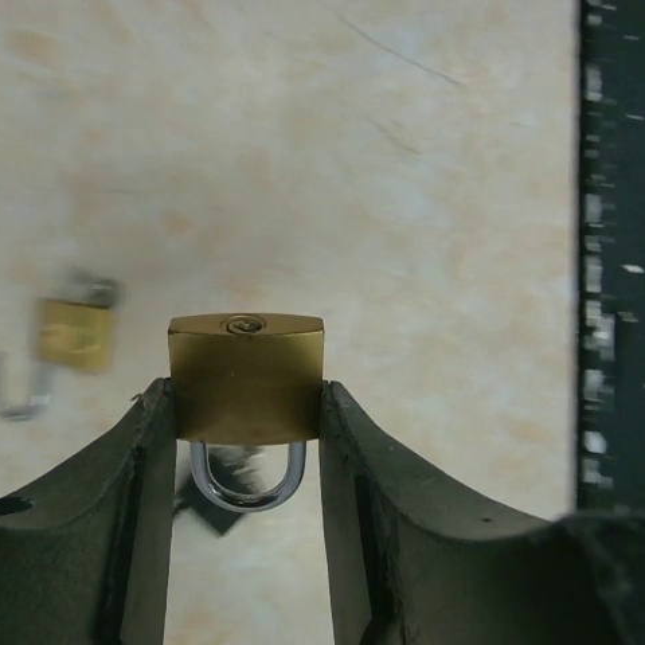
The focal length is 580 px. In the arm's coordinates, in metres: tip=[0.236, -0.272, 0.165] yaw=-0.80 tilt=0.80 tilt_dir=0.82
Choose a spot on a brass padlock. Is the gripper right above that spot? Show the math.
Brass padlock: at (246, 356)
Going straight down, the gripper lands at: (250, 397)
Error right in the picture ~ 0.000 m
Error up in the picture ~ 0.013 m
Picture right, in the arm's axes = (cos(yaw), sin(yaw)) = (cos(-0.80), sin(-0.80)) = (0.697, -0.717)
Picture up, in the arm's axes = (-sin(yaw), cos(yaw)) = (0.717, 0.697)
Move = error right * picture right + error up * picture up = 0.000 * (0.697, -0.717) + 0.013 * (0.717, 0.697) = (0.009, 0.009) m
New position = tip + move = (0.236, -0.272) + (0.009, 0.009) = (0.245, -0.263) m
Distance to move = sqrt(0.009**2 + 0.009**2) = 0.013 m
Lined up (within 0.02 m)? 0.013 < 0.02, so yes
